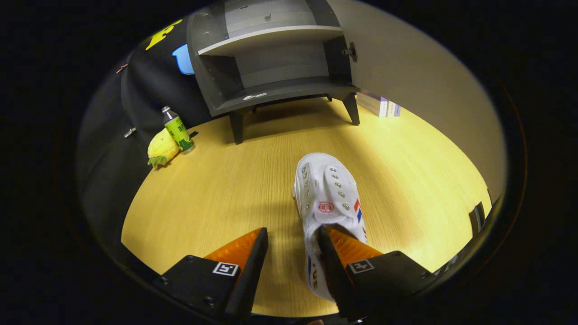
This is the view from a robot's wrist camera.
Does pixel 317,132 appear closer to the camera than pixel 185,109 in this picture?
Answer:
Yes.
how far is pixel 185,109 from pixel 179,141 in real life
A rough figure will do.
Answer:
About 36 centimeters.
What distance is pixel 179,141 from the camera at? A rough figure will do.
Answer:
About 37 centimeters.
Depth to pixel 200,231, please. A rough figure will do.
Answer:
About 21 centimeters.
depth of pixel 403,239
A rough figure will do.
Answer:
About 14 centimeters.
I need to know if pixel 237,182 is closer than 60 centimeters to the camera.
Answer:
Yes.
